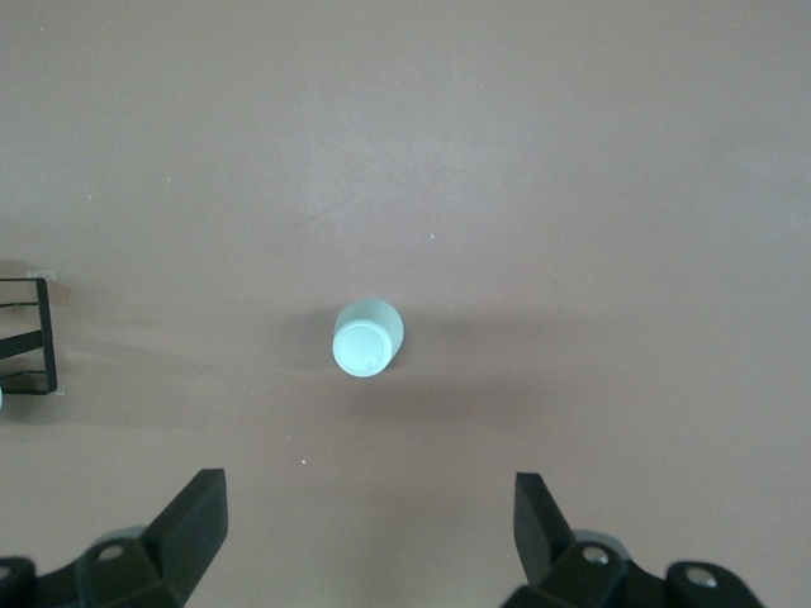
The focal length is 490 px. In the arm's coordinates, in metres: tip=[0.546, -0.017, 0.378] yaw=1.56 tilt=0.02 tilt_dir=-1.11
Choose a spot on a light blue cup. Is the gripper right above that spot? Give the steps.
Light blue cup: at (368, 341)
Spot straight below the gripper: (400, 319)
Error right in the picture ~ -0.028 m
Error up in the picture ~ -0.009 m
Picture right, in the arm's axes = (cos(yaw), sin(yaw)) = (cos(1.56), sin(1.56)) = (0.011, 1.000)
Picture up, in the arm's axes = (-sin(yaw), cos(yaw)) = (-1.000, 0.011)
Move = error right * picture right + error up * picture up = -0.028 * (0.011, 1.000) + (-0.009) * (-1.000, 0.011) = (0.009, -0.028) m
New position = tip + move = (0.546, -0.017) + (0.009, -0.028) = (0.555, -0.045) m
Distance to move = sqrt(0.009**2 + (-0.028)**2) = 0.029 m
Lined up (within 0.02 m)? 0.029 >= 0.02, so no
